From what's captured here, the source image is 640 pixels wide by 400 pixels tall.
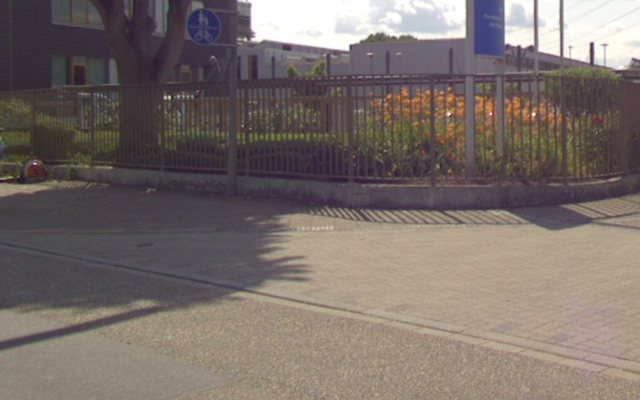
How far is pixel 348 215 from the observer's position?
40.1 feet

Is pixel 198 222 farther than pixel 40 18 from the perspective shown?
No

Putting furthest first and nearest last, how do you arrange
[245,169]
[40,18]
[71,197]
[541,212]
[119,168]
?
1. [40,18]
2. [119,168]
3. [71,197]
4. [245,169]
5. [541,212]

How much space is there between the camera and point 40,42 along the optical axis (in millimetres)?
41168

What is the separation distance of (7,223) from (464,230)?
273 inches

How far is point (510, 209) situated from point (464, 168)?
7.28 feet

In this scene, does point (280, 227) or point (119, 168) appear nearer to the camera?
point (280, 227)

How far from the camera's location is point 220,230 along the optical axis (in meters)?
11.2

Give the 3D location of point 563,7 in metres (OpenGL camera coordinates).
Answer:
(5.30, 4.06, -17.12)

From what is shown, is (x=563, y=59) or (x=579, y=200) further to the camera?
(x=563, y=59)

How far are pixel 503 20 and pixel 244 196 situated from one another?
209 inches

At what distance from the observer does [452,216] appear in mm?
11573

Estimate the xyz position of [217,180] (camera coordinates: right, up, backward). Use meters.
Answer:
(-1.75, 0.36, -15.02)

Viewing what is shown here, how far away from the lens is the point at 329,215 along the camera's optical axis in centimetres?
1225

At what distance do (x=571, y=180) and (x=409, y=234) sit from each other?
178 inches

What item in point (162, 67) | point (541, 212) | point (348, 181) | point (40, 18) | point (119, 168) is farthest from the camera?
point (40, 18)

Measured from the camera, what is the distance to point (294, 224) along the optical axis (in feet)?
37.5

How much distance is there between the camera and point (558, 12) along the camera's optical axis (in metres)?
17.2

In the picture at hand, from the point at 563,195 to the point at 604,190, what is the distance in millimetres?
852

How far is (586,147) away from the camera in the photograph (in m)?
14.3

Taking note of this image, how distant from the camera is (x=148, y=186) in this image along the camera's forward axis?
16.5 metres

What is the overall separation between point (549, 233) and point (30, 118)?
13.8m

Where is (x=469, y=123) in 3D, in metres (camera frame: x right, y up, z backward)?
(2.61, 1.29, -14.06)
